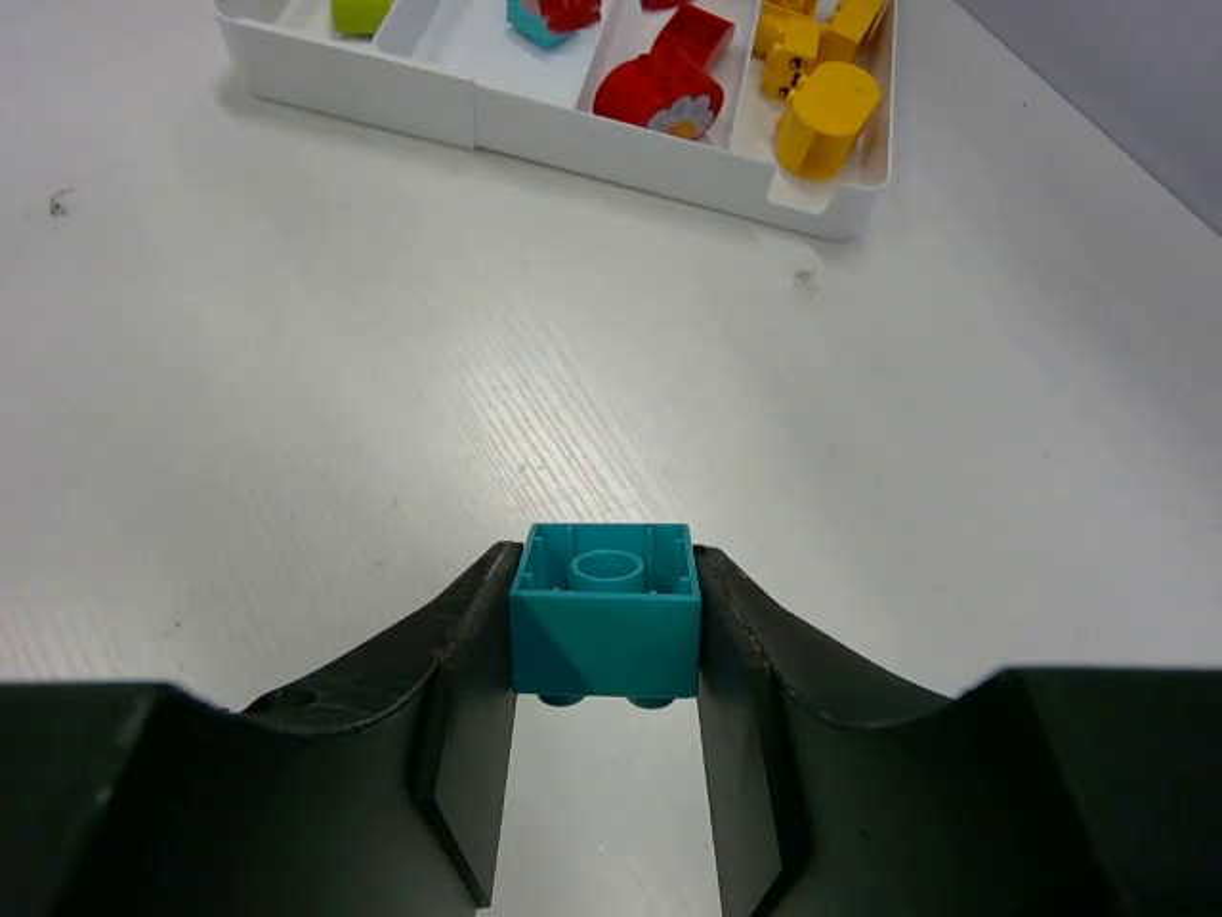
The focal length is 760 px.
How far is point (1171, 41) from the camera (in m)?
0.444
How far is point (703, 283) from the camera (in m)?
0.370
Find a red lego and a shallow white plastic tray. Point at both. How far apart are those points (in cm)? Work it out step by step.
Red lego: pixel (655, 90), depth ≈ 36.9 cm
Shallow white plastic tray: pixel (447, 75), depth ≈ 35.3 cm
Gap across the image ≈ 9.9 cm
Depth gap = 36.9 − 35.3 = 1.6 cm
Total distance = √(gap across the image² + depth gap²) = √(9.9² + 1.6²) = 10.0 cm
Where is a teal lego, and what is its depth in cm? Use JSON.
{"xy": [604, 597], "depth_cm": 12.3}
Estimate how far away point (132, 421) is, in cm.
30.1
